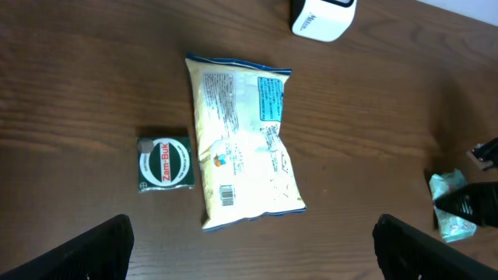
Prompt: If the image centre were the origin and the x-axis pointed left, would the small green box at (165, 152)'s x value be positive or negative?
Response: positive

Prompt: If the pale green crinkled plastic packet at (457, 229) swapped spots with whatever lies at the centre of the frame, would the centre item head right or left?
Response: right

